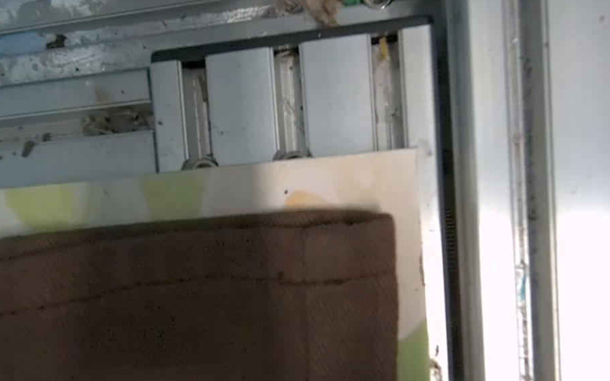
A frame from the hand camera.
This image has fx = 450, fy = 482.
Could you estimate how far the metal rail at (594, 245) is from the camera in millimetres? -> 113 mm
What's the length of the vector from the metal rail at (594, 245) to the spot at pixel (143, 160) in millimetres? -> 131 mm
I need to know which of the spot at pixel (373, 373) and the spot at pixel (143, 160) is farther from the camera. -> the spot at pixel (143, 160)
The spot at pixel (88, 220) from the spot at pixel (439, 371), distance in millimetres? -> 107 mm
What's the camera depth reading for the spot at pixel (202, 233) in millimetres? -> 124 mm
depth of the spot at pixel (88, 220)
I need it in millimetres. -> 133 mm
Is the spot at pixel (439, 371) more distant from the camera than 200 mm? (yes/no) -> no
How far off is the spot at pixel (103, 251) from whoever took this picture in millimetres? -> 126 mm
